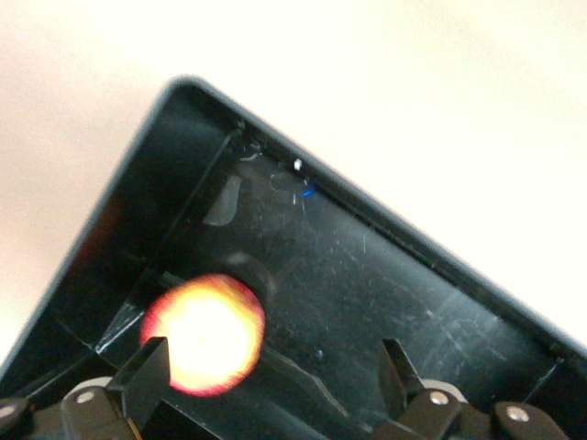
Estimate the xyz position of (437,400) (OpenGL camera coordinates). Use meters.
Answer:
(0.041, -0.052, -0.103)

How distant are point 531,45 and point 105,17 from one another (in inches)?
12.02

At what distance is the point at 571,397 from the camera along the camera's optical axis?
0.246m

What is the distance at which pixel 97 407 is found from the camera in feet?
0.328

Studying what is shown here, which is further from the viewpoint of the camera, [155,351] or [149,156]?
[149,156]

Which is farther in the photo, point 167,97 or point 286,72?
point 286,72

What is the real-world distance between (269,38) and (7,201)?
24.4 cm

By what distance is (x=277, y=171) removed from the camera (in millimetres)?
264

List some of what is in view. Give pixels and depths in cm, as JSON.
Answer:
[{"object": "apple", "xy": [204, 334], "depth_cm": 21.3}, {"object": "box floor", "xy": [367, 275], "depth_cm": 26.8}]

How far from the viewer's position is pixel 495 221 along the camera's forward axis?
0.845 feet

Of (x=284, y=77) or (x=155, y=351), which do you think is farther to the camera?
(x=284, y=77)

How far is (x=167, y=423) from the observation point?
274mm

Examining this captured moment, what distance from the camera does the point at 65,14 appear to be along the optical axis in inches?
10.34

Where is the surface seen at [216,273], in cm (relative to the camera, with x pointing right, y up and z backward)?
(-6.2, -3.9, -27.7)

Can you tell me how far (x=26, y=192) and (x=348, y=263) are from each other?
0.858 ft

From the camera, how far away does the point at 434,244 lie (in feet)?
0.533

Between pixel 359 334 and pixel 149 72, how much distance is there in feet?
0.831

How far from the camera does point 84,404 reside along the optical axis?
0.101 metres
